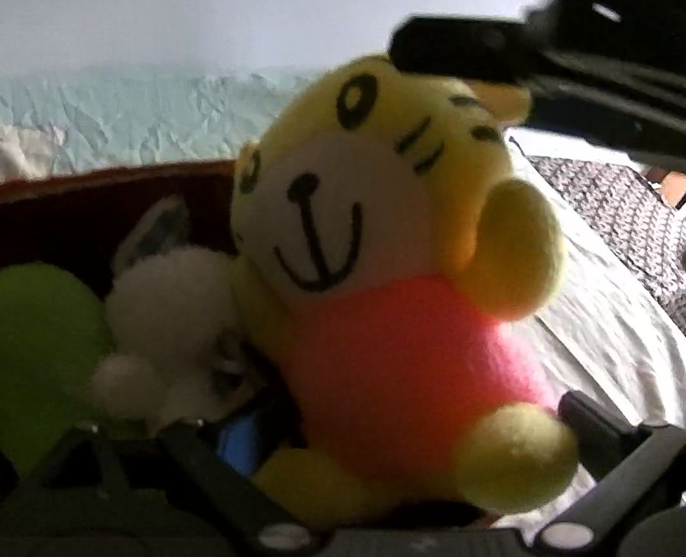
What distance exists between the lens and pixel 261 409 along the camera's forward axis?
12.6cm

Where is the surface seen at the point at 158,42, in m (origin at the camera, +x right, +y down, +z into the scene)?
(-0.235, -0.279, 0.506)

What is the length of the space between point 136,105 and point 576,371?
0.519m

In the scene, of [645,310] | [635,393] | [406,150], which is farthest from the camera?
[645,310]

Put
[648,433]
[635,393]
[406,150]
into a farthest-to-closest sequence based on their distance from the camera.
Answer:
[635,393], [406,150], [648,433]

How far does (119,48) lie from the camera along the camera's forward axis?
1.595ft

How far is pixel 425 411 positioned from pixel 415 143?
0.247ft

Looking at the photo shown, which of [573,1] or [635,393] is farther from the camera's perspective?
[635,393]

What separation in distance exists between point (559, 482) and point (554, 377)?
29.2cm

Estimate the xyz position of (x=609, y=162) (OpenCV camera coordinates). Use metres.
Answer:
(0.722, -0.327, 1.154)

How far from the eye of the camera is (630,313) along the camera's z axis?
0.460 metres

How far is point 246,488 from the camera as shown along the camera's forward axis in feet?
0.252

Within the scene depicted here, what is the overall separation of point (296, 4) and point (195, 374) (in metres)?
0.538

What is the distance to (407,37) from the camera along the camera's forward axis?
4.91 inches

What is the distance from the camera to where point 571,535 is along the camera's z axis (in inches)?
2.21

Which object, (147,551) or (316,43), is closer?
(147,551)

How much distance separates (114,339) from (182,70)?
48.6 cm

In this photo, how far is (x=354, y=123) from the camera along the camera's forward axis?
14.0 cm

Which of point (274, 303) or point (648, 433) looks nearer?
point (648, 433)

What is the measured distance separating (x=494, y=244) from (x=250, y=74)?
552 millimetres

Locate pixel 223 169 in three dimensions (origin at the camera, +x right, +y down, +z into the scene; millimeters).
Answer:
(-58, -51, 221)

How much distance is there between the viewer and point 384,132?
13.6 centimetres

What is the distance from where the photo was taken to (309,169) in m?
0.146
